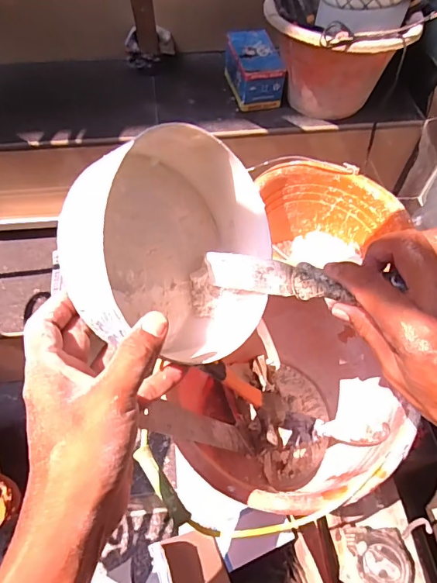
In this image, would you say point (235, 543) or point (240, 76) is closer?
point (235, 543)

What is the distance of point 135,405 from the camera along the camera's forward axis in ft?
0.844

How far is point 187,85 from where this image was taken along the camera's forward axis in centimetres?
86.7

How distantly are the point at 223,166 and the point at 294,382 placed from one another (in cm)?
38.9

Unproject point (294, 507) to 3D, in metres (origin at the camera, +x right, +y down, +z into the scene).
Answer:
(0.070, 0.197, 0.394)

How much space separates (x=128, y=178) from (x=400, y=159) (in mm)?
816

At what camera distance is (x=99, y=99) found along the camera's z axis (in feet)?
2.744

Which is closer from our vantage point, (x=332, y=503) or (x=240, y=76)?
(x=332, y=503)

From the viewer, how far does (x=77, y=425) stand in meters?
0.242

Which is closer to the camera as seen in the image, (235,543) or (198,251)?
(198,251)

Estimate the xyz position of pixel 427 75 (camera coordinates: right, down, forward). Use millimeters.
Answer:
(392, -405, 811)

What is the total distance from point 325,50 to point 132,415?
666mm

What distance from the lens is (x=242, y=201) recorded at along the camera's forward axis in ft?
1.314

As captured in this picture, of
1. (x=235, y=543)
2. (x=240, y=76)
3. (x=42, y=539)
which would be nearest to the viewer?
(x=42, y=539)

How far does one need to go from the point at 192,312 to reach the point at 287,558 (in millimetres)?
351

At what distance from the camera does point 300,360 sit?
2.170 ft

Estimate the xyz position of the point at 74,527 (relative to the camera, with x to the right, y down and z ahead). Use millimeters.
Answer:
(-77, 126, 230)

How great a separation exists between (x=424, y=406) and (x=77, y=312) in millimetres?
249

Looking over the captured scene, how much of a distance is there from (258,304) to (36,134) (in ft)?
1.968

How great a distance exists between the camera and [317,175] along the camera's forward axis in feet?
2.388

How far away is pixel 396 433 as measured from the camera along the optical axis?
0.452 m

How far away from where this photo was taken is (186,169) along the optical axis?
0.395m

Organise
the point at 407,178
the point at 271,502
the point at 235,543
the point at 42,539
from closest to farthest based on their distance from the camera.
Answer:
the point at 42,539 < the point at 271,502 < the point at 235,543 < the point at 407,178
